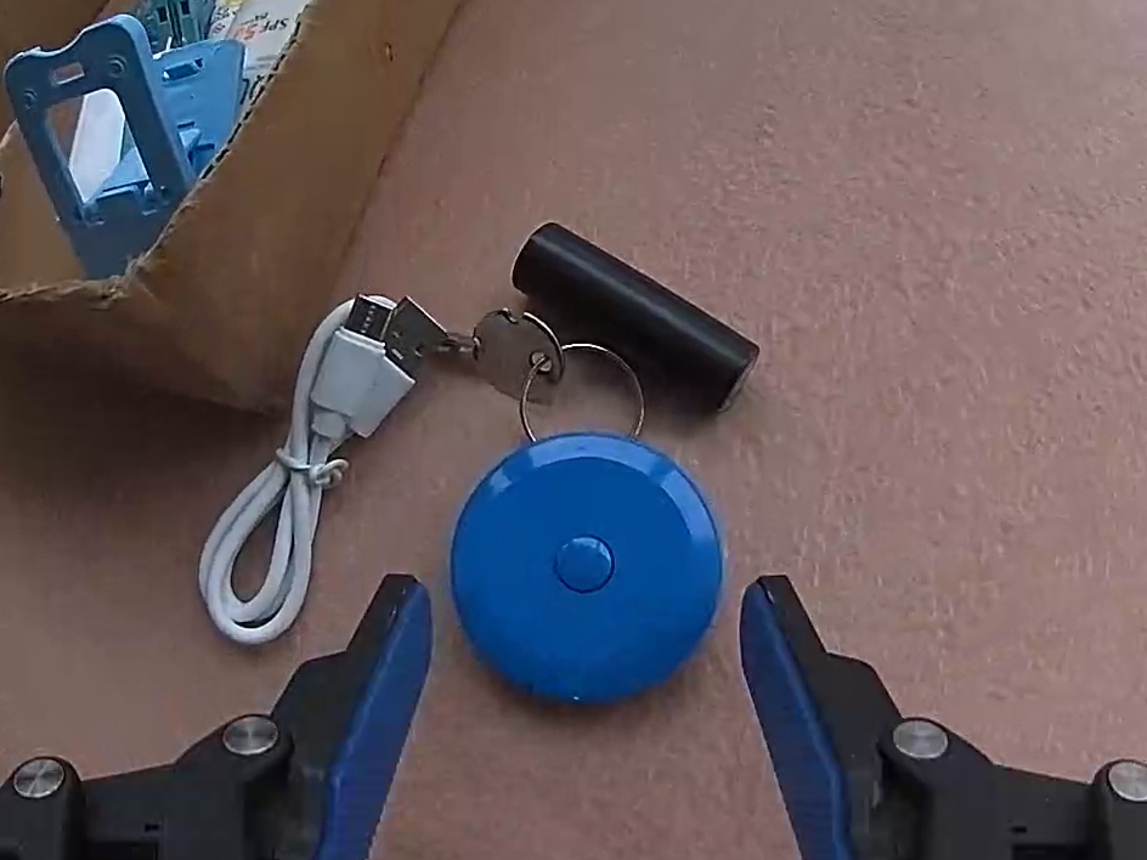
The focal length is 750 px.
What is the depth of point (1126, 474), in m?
0.14
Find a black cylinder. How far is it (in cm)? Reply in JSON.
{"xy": [589, 294], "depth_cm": 15.1}
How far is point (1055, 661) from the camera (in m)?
0.13
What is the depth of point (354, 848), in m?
0.07
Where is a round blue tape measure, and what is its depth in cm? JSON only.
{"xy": [582, 546], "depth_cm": 13.0}
